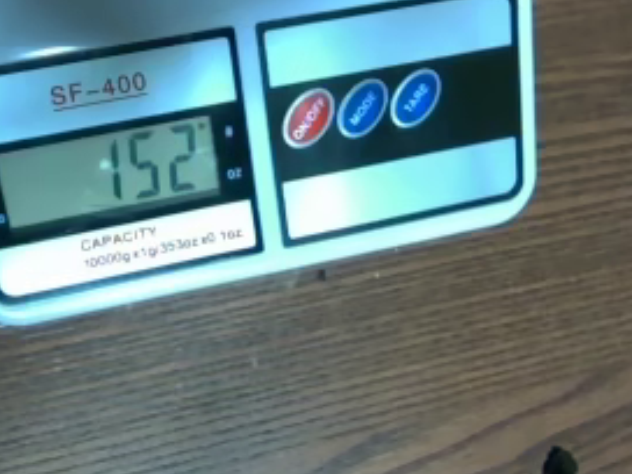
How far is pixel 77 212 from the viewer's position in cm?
17.6

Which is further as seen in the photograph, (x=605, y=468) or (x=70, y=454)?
(x=605, y=468)

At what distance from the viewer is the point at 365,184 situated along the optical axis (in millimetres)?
201

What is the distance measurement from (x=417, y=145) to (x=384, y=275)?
0.041 m

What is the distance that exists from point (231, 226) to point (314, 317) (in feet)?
0.140

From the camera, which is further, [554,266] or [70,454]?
[554,266]

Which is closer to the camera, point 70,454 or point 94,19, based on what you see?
point 94,19

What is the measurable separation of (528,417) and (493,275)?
4.7 cm

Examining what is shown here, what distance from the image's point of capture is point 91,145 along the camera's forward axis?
0.174 meters

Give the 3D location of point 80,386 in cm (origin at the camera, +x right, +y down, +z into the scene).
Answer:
(-6.4, 4.1, 19.7)

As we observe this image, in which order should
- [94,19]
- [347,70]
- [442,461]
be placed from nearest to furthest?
[94,19]
[347,70]
[442,461]

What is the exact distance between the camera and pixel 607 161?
0.244 m

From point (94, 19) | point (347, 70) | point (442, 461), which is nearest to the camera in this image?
point (94, 19)

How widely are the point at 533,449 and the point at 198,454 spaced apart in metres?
0.105

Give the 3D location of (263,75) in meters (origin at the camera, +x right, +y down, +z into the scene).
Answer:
(-0.013, -0.039, 0.185)

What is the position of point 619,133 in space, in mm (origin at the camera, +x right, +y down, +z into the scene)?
(88, -31, 244)

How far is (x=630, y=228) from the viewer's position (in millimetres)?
249

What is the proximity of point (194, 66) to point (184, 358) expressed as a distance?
8.0 centimetres

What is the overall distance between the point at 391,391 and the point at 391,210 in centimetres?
5.7

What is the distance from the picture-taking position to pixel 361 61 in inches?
7.61

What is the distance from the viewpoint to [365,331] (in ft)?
0.734

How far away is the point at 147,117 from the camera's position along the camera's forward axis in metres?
0.178

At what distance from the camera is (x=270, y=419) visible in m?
0.217
